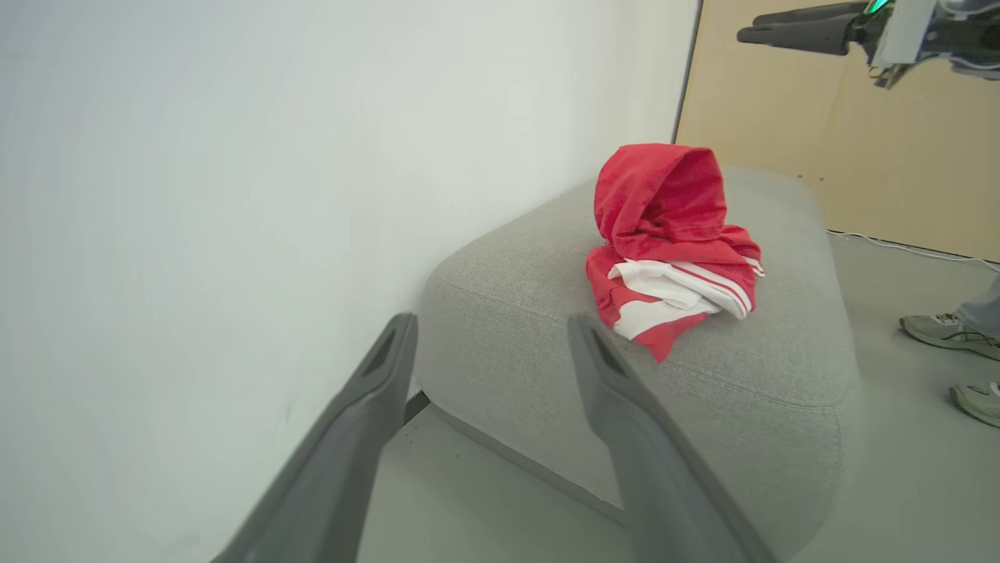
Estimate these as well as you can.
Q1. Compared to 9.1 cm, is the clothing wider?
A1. Yes

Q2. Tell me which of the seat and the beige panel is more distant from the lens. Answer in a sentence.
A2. The beige panel is more distant.

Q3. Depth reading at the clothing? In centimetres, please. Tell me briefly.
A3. About 40.9 cm.

